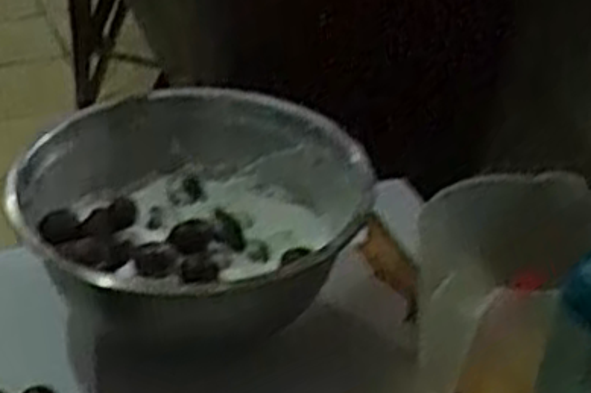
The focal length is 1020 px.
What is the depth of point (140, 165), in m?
0.864
